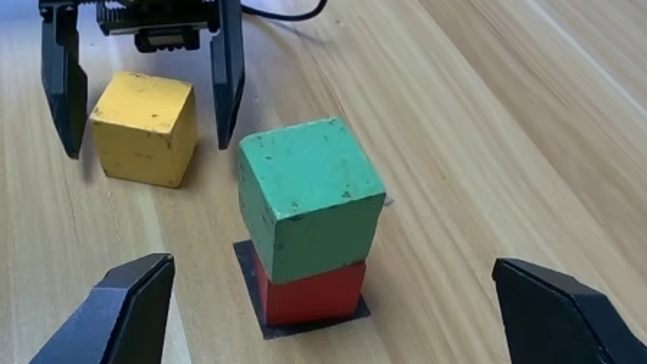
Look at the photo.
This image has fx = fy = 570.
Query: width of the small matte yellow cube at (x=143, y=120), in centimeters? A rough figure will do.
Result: 5
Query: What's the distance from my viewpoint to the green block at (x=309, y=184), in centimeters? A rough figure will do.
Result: 19
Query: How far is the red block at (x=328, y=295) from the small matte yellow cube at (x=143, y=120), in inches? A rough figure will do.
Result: 5
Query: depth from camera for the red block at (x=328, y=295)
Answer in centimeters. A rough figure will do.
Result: 23
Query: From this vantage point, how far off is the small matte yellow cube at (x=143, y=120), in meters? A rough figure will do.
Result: 0.26
